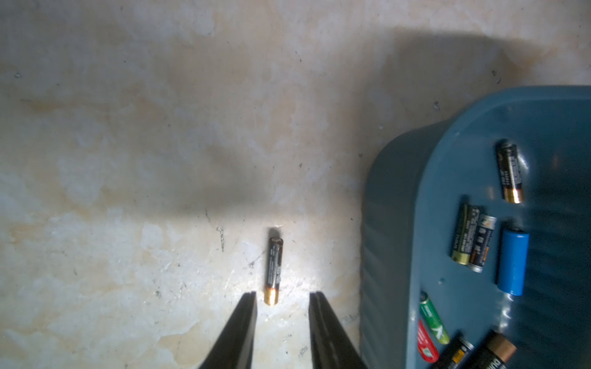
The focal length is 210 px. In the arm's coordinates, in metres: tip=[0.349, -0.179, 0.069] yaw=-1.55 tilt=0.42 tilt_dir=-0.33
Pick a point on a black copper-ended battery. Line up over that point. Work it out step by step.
Black copper-ended battery: at (274, 268)
Spot straight below the gripper: (278, 260)
Offset right in the image ~ -0.002 m
Offset up in the image ~ -0.005 m
Image right, in the arm's axes = (cos(yaw), sin(yaw)) = (cos(-1.55), sin(-1.55)) = (0.021, -1.000)
Image up, in the arm's axes = (-sin(yaw), cos(yaw)) = (1.000, 0.021)
Move = offset right * image right + offset up * image up = -0.002 * (0.021, -1.000) + (-0.005) * (1.000, 0.021) = (-0.005, 0.002) m
New position = tip + move = (0.349, -0.179) + (-0.005, 0.002) = (0.344, -0.177) m
Distance to move = sqrt((-0.005)**2 + 0.002**2) = 0.005 m
Lined up before the move (within 0.02 m)? 0.005 < 0.02, so yes
